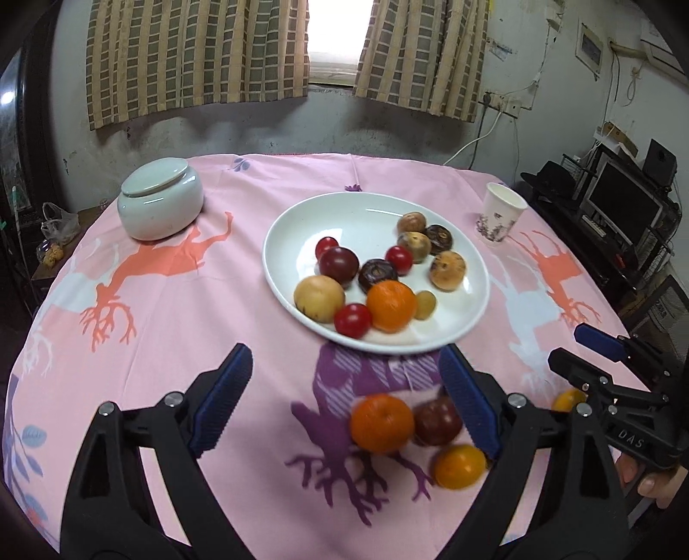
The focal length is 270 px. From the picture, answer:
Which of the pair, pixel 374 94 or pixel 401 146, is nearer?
pixel 374 94

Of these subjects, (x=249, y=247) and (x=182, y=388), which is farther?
(x=249, y=247)

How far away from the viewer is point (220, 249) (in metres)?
0.295

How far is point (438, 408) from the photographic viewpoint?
0.163 meters

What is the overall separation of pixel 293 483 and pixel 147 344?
17.9 cm

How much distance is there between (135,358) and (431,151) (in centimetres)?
114.7

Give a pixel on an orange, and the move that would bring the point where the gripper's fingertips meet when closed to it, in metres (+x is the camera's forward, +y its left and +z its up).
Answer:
(391,306), offset (0.089, -0.040, 0.007)

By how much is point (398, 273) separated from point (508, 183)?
3.967 ft

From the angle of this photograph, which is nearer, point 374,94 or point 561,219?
point 374,94

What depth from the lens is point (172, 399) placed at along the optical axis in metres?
0.066

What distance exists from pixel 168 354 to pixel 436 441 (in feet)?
0.767

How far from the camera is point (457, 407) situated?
0.088 meters

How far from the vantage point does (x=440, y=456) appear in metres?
0.154

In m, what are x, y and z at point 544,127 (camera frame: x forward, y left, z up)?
(0.878, -0.996, 0.725)

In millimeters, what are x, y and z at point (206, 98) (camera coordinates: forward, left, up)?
(647, 457, 579)

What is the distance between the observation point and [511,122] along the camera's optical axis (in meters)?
0.886

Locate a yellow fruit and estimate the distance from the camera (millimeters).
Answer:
(459,466), 134 millimeters

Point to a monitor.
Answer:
[625, 207]

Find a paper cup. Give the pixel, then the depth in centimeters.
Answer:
(500, 220), 33.7 centimeters

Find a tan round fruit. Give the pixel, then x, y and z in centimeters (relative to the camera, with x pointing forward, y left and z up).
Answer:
(448, 270), at (27.5, -11.4, 0.3)

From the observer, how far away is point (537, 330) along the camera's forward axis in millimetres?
258

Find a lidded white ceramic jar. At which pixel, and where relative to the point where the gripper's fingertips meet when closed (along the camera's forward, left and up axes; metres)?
(160, 198), offset (0.137, 0.233, 0.129)

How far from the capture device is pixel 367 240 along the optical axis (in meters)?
0.337
